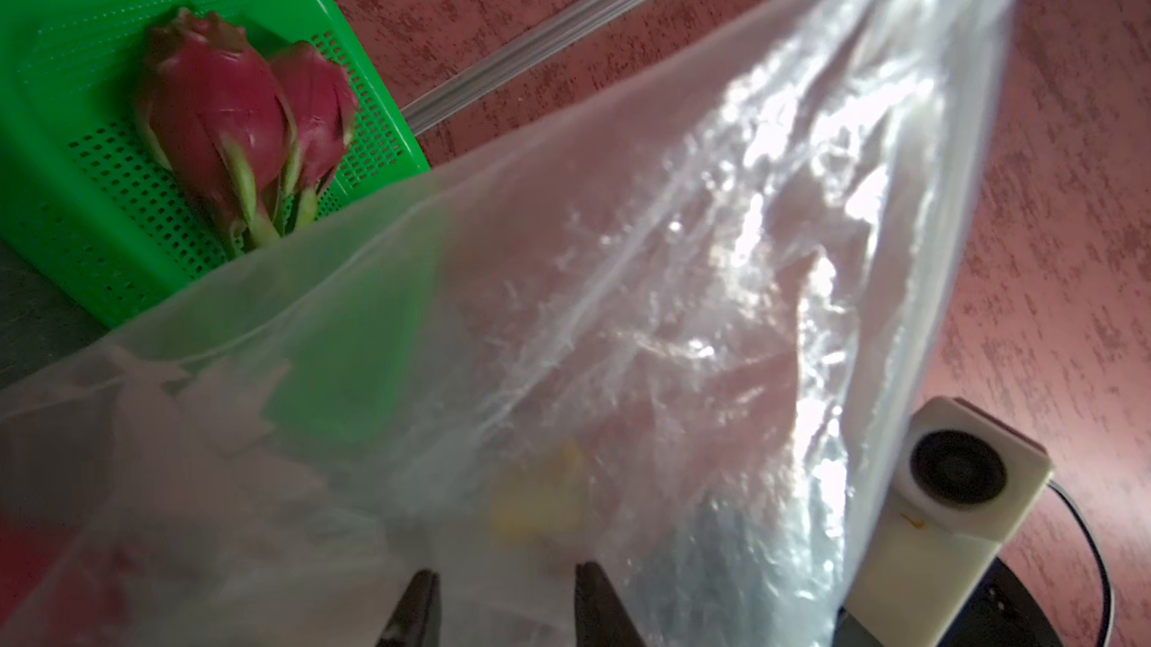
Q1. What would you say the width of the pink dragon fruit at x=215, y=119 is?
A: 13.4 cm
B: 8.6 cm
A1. B: 8.6 cm

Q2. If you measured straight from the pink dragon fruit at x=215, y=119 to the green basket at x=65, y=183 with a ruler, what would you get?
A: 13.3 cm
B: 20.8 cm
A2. A: 13.3 cm

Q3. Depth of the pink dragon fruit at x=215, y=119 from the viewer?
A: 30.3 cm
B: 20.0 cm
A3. A: 30.3 cm

